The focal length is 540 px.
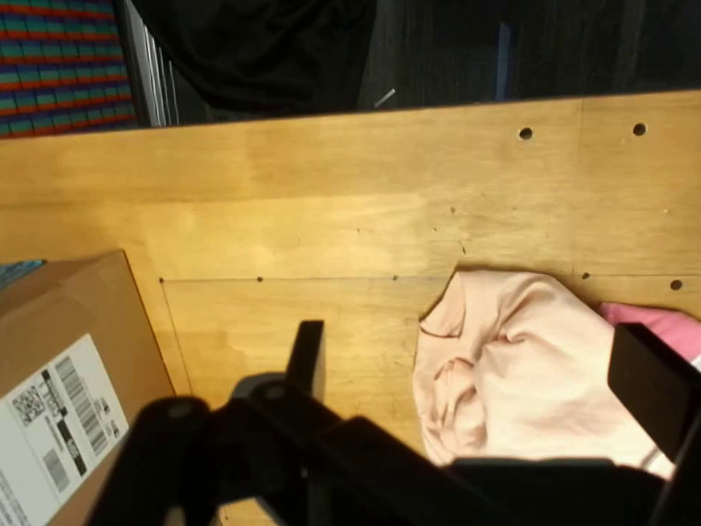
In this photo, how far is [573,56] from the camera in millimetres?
1249

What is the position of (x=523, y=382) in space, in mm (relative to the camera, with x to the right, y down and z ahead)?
(136, 93, 413)

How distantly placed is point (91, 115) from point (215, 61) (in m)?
0.323

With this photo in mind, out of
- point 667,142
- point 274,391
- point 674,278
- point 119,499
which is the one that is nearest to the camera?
point 119,499

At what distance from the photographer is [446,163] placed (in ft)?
1.406

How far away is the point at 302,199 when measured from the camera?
46.9cm

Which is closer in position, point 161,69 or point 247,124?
point 247,124

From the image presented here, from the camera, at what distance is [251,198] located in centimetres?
47.9

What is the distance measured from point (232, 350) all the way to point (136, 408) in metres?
0.101

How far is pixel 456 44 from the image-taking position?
4.267 ft

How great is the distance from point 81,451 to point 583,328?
41.0 centimetres

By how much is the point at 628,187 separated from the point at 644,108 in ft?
0.191

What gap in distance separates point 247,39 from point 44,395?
1100mm

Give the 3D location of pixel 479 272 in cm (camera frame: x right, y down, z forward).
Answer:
(10.7, 0.8, 43.9)

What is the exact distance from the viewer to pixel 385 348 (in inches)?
19.81

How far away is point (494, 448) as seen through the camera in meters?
0.424

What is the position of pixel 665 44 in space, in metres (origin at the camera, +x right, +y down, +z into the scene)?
(0.717, -0.497, 1.197)

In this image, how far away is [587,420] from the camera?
0.405 m

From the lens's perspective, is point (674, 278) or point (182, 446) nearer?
point (182, 446)

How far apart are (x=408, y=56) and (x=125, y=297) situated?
104.8cm

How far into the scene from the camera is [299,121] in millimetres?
444

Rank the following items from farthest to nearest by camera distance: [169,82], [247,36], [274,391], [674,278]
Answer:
[169,82] > [247,36] > [674,278] > [274,391]

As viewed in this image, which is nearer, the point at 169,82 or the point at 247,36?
the point at 247,36
